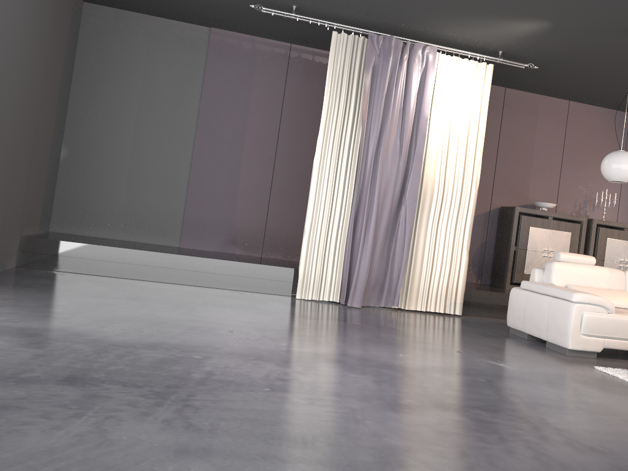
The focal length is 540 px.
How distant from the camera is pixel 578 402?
3.07 meters

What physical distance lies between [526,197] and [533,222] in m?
0.56

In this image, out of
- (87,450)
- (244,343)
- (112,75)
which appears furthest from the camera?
(112,75)

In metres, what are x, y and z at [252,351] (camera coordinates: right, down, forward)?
(-0.36, 0.84, 3.20)

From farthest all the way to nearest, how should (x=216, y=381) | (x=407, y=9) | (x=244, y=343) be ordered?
(x=407, y=9) → (x=244, y=343) → (x=216, y=381)

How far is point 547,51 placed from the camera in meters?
5.90

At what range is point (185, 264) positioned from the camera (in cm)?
557

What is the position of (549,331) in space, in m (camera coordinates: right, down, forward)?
(2.03, 1.06, 4.68)

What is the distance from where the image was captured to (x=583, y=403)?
3046 mm

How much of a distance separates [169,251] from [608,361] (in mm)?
4268

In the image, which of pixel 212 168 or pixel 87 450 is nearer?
pixel 87 450

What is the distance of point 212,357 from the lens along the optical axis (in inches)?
116

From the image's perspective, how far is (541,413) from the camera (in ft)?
9.01

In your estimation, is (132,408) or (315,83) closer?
(132,408)

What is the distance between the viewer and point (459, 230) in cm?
602

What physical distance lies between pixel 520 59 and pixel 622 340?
3.30 metres

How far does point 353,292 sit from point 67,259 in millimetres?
2855

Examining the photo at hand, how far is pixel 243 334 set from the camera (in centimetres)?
363

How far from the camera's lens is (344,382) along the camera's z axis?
2.81 meters

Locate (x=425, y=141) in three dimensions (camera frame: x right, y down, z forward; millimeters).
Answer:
(1222, -735, 5933)

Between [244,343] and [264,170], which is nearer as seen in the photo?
[244,343]

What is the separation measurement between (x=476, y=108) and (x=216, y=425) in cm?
498

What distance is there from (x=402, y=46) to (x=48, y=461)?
5.15m
